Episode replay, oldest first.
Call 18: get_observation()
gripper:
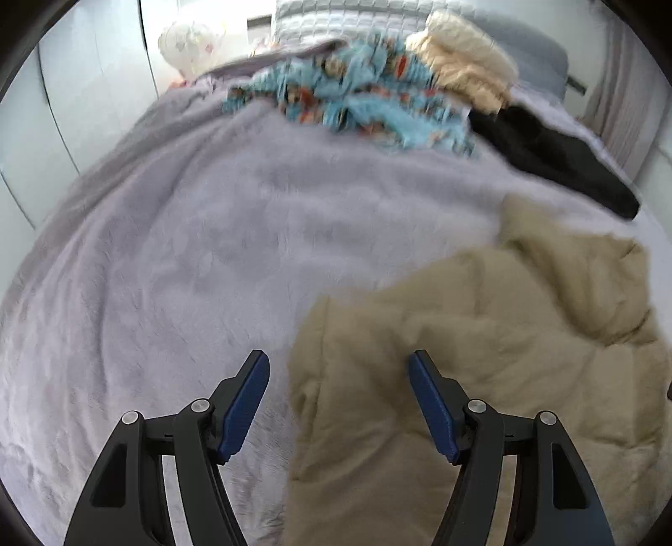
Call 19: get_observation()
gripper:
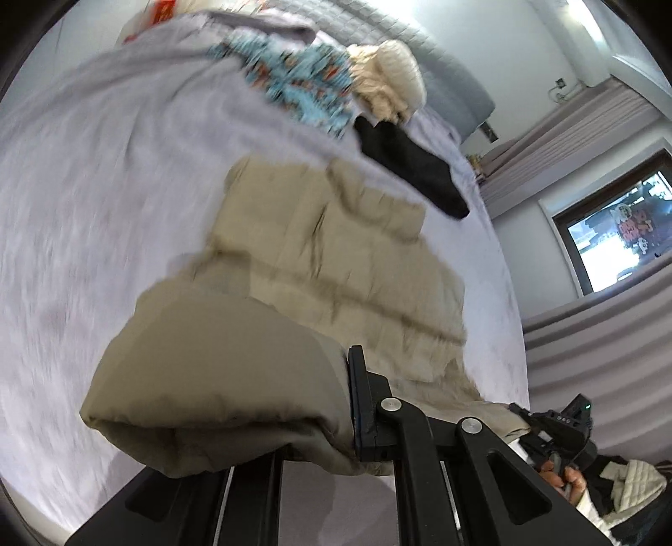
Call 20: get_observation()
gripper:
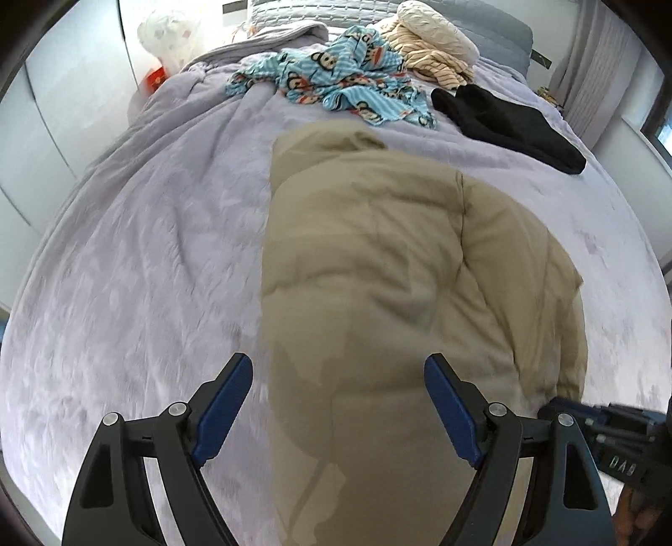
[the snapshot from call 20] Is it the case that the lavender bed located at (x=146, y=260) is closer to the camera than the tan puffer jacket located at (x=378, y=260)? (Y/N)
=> N
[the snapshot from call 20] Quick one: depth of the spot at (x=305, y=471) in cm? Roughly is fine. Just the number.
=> 12
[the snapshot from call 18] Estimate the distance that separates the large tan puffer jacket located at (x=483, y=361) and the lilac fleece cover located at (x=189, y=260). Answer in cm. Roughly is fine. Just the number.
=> 25
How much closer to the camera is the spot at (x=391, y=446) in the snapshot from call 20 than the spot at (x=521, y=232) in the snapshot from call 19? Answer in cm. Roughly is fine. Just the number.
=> 141
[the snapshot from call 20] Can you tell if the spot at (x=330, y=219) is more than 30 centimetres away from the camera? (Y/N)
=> N
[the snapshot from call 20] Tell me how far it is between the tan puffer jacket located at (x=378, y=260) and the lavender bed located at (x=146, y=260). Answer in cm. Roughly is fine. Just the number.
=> 29
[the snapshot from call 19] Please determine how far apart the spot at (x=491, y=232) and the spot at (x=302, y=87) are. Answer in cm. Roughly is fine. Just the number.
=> 110
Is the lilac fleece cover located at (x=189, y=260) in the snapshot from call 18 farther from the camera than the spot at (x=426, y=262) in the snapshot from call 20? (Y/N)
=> Y
